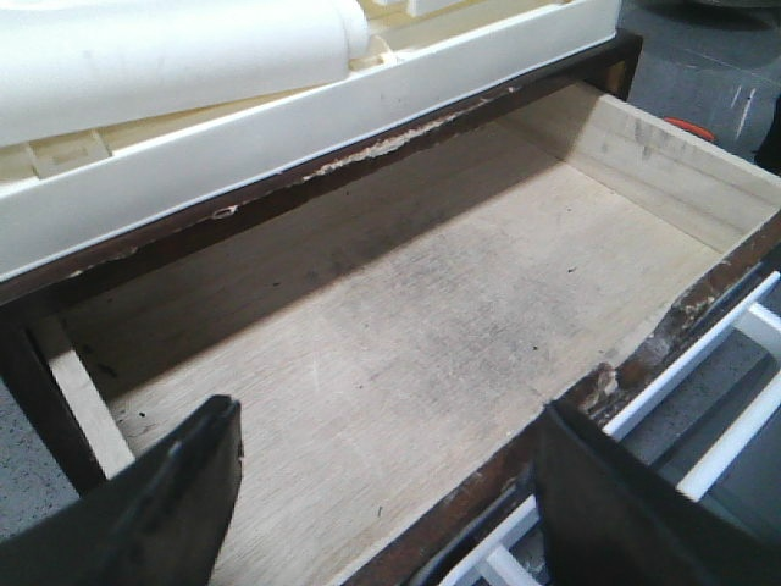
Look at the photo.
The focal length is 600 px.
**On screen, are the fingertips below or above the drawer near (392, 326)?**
The fingertips appear below the drawer near (392, 326) in the photo.

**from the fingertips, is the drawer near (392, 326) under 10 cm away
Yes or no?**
No

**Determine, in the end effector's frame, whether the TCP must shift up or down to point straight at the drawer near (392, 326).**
Shift down.

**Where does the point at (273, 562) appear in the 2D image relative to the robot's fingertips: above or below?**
The point at (273, 562) appears below the robot's fingertips in the 2D image.

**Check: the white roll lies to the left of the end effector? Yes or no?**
Yes

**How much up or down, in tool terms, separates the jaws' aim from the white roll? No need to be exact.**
7 cm up in the tool frame.

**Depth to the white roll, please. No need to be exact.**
Roughly 17 cm from the viewpoint.

